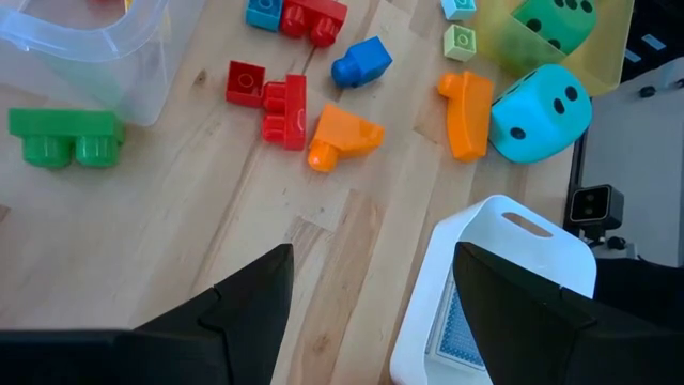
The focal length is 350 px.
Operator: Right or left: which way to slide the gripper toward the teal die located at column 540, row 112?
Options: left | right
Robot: right
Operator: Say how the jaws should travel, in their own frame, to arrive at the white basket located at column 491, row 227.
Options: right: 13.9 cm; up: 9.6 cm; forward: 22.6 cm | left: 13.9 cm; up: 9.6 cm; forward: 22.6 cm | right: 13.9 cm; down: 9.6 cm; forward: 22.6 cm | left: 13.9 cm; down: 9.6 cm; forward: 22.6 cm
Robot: right: 13.9 cm; down: 9.6 cm; forward: 22.6 cm
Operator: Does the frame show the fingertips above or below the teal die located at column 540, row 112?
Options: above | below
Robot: below
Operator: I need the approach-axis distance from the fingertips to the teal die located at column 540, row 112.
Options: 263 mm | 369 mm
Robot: 263 mm
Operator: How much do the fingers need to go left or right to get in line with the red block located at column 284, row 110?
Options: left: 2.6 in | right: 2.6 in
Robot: left: 2.6 in
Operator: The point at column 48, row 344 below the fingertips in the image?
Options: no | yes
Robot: yes
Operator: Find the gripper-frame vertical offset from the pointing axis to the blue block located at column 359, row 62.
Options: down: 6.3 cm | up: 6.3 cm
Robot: up: 6.3 cm
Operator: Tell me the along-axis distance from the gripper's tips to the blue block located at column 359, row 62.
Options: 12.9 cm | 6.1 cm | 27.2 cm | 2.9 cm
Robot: 27.2 cm
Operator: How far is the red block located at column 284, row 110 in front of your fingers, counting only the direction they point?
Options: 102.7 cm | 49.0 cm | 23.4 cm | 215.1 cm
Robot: 23.4 cm
